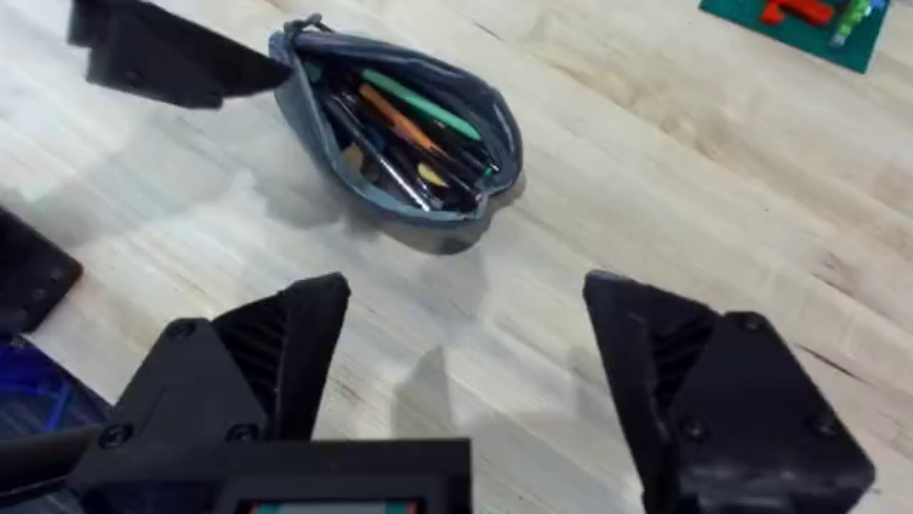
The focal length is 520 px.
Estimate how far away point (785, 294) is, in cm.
43.1
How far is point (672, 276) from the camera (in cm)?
43.6
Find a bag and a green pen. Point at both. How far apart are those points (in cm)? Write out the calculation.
Bag: pixel (305, 40), depth ≈ 38.2 cm
Green pen: pixel (375, 77), depth ≈ 41.8 cm
Gap across the image ≈ 4.8 cm
Depth gap = 41.8 − 38.2 = 3.6 cm
Total distance = √(gap across the image² + depth gap²) = √(4.8² + 3.6²) = 6.0 cm
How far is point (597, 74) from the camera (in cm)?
47.8
